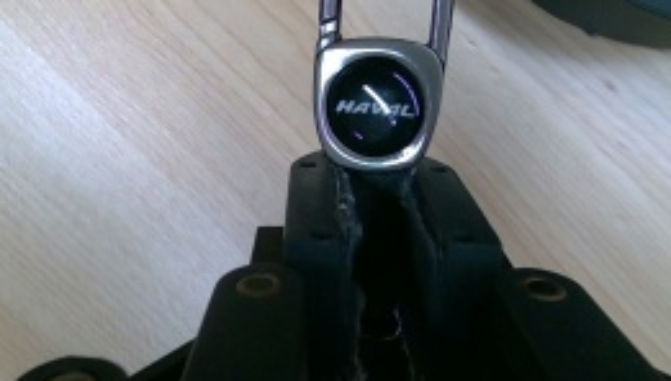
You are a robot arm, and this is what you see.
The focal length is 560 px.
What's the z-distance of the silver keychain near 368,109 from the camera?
around 7.9cm

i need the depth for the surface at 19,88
around 15.3cm

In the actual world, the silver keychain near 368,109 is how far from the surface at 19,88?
around 12.1cm

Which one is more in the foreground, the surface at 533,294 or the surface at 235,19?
the surface at 533,294

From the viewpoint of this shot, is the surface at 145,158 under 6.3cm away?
no

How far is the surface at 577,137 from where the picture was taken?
around 15.6cm

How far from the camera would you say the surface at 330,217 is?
around 8.0cm

